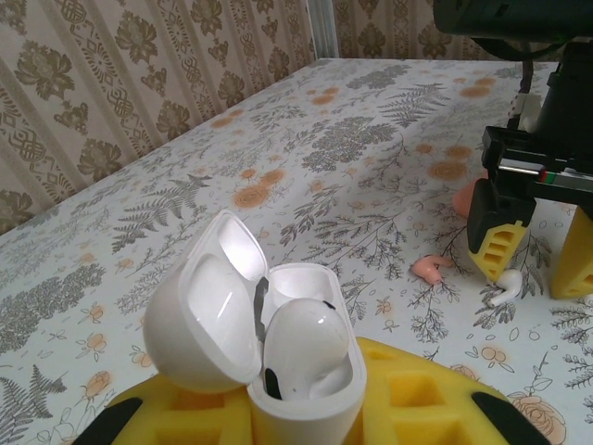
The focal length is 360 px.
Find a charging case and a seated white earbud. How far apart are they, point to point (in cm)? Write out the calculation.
Charging case: pixel (210, 310), depth ≈ 6.0 cm
Seated white earbud: pixel (306, 347), depth ≈ 6.0 cm
Difference in the image plane ≈ 1.7 cm
Depth difference = 6.0 - 6.0 = 0.0 cm
Total distance = sqrt(difference in the image plane^2 + depth difference^2) = sqrt(1.7^2 + 0.0^2) = 1.7 cm
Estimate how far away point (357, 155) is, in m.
0.451
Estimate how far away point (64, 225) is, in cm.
46.3
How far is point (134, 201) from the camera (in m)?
0.475
